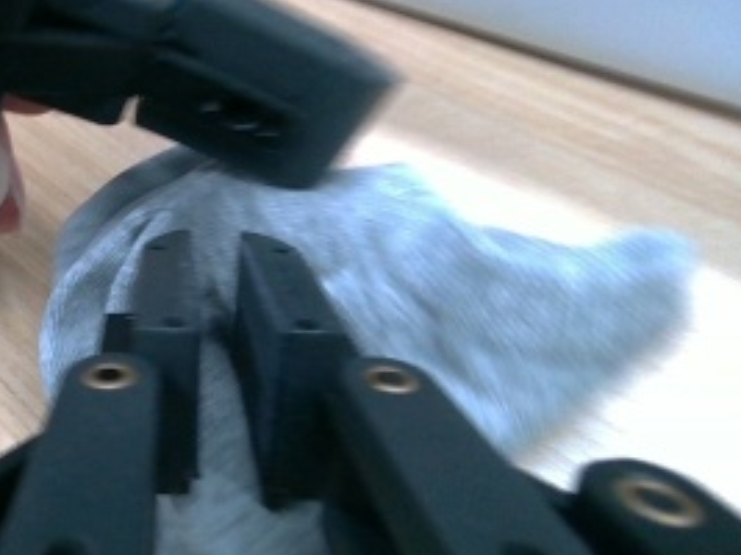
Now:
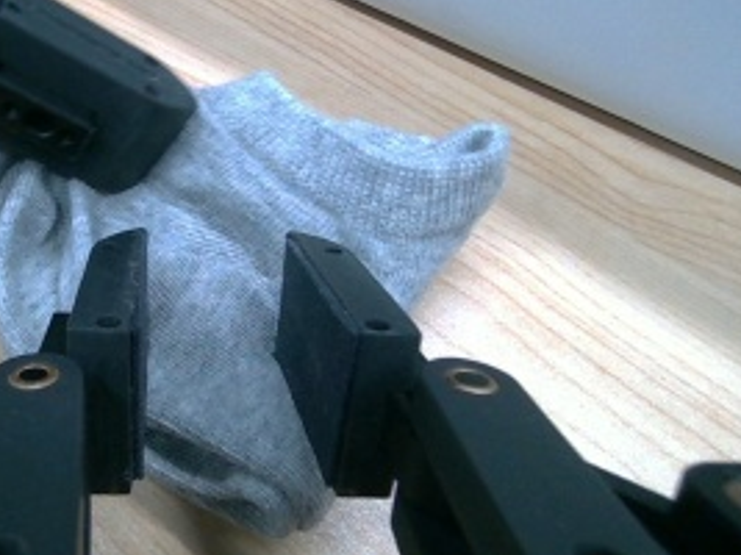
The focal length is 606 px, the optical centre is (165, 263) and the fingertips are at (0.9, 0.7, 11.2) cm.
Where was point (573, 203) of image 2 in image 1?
[667, 195]
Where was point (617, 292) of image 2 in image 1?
[733, 288]
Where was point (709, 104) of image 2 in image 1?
out of view
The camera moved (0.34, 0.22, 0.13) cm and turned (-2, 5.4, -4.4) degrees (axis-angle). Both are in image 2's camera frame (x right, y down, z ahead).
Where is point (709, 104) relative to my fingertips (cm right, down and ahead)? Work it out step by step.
Same point in image 1: out of view, so can't triangulate
Depth by eye ≈ 12.7 cm
Right of the camera = (x - centre x) × depth / focal length = (709 - 165) × 12.7 / 606 = 11.4 cm
Down from the camera = (y - centre y) × depth / focal length = (104 - 263) × 12.7 / 606 = -3.3 cm
From the fingertips = (right, down, depth) - fingertips = (11.4, -3.3, 12.7) - (0.9, 0.7, 11.2) = (10.5, -4.0, 1.5) cm
Between the fingers? no
